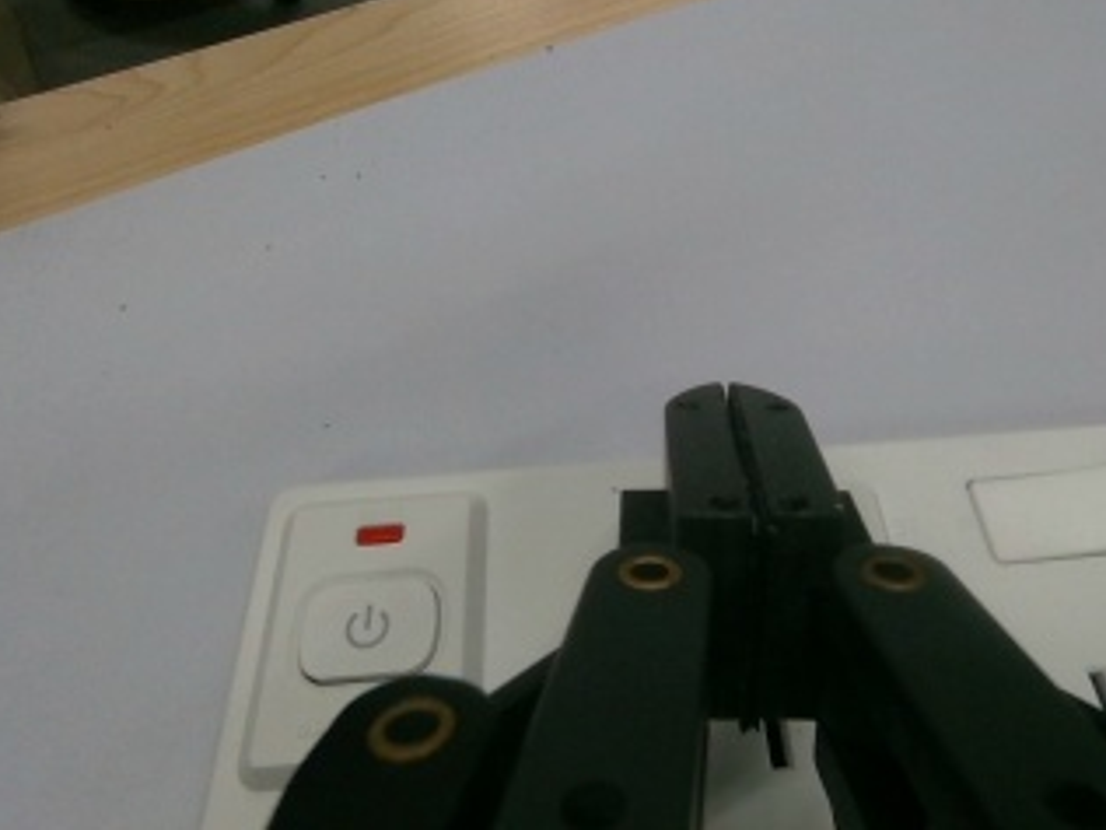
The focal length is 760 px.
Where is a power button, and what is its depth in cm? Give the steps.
Pixel: (372, 618)
Opposite edges: (302, 628), (435, 628)
Size in pixels = 435 - 302 = 133 px
Real size: about 1.8 cm
Distance from the camera = focal length * real size / size in pixels = 760 * 1.8 / 133 = 10.3 cm
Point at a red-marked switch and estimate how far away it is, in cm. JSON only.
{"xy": [376, 534], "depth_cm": 10.8}
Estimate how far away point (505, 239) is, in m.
0.180
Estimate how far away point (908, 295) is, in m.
0.172
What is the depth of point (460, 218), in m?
0.184
